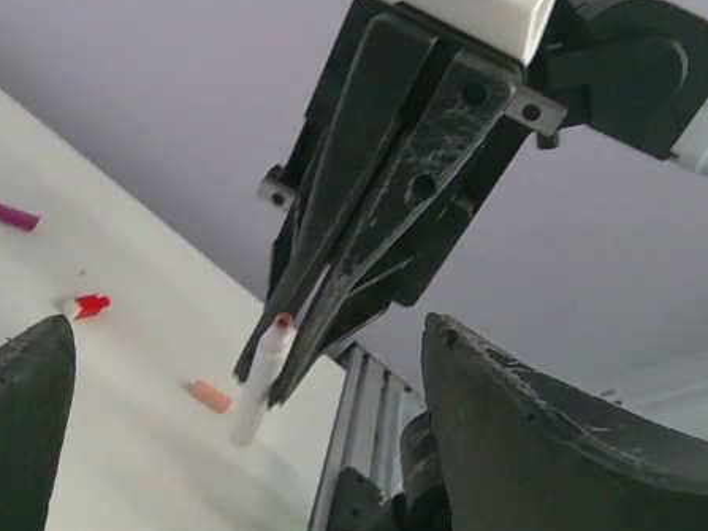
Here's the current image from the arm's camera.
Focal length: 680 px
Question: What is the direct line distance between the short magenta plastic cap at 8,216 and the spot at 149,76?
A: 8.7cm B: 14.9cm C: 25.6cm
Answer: C

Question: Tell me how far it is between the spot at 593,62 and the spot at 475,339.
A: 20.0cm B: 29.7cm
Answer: A

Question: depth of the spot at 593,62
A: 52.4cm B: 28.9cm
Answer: B

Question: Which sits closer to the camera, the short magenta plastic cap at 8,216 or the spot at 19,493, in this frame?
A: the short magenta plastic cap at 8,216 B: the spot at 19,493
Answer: B

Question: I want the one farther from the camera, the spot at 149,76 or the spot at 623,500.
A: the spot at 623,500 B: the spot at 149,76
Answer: B

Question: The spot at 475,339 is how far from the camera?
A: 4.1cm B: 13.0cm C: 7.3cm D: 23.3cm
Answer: B

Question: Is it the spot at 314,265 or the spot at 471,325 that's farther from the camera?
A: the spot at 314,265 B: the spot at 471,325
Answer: B

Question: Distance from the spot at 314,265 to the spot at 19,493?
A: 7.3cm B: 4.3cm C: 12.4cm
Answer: C

